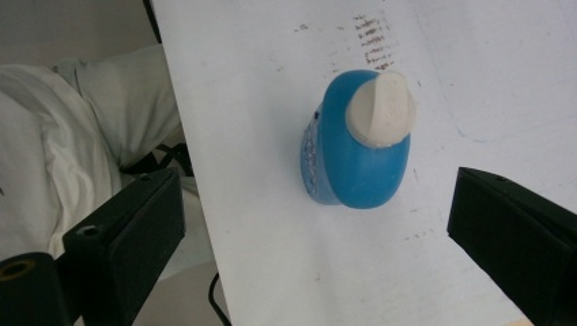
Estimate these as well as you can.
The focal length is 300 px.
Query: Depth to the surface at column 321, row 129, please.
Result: 17.3 cm
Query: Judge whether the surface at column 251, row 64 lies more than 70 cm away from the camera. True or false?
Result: false
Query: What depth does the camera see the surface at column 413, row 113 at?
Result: 14.0 cm
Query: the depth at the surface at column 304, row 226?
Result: 32.3 cm
